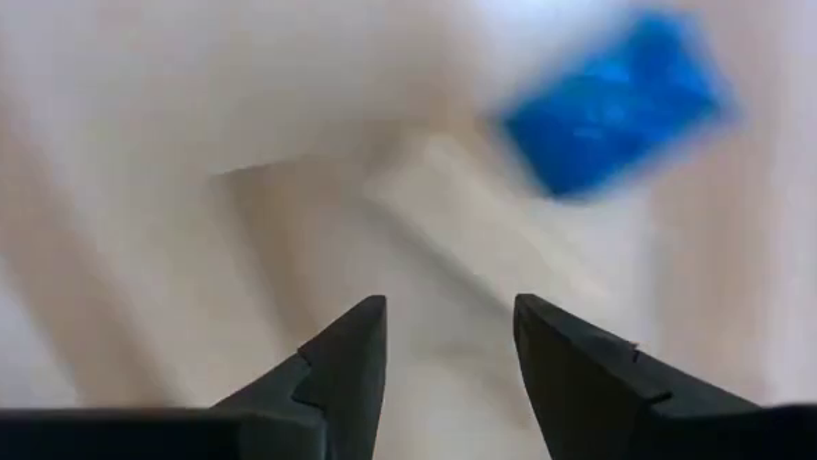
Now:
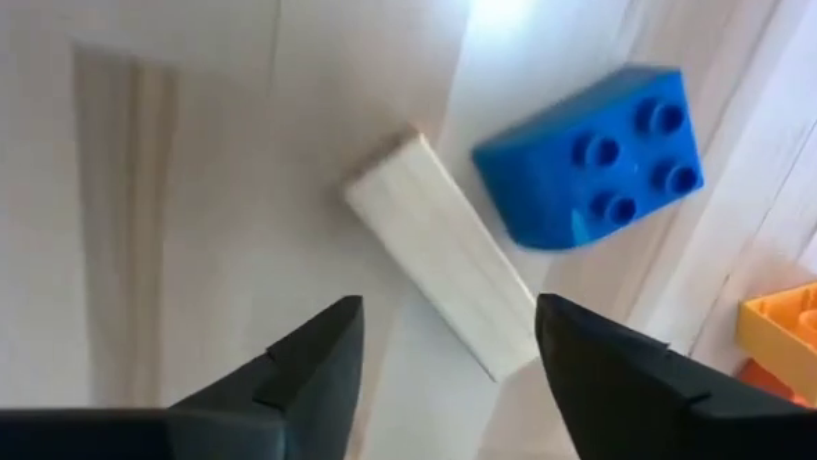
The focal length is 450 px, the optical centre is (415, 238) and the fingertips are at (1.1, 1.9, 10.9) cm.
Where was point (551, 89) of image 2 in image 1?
[565, 52]
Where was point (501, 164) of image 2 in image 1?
[528, 129]
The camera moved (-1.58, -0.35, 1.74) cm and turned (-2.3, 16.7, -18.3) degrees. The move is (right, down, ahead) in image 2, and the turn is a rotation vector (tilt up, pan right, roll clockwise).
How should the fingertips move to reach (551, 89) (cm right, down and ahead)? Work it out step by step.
In image 1: (565, 52)
Lens distortion: small
Corrected for the turn = (565, 52) rotated by (2.3, -16.7, 18.3) degrees = (482, 78)
Disparity in x = 482 − 551 = -69 px
Pixels from centre = 482 − 415 = 67 px
Depth = (focal length × move right − pixels from centre × move ahead) ÷ disparity = (450 × (-1.58) − 67 × 1.74) ÷ (-69) = (-711 − 116.58) ÷ (-69) = -827.58 ÷ (-69) = 12.0 cm
Right of the camera = (x − centre x) × depth ÷ focal length = (551 − 415) × 12.0 ÷ 450 = 3.6 cm
Down from the camera = (y − centre y) × depth ÷ focal length = (89 − 238) × 12.0 ÷ 450 = -4.0 cm
From the fingertips = (right, down, depth) − fingertips = (3.6, -4.0, 12.0) − (1.1, 1.9, 10.9) = (2.5, -5.9, 1.1) cm
Between the fingers? no
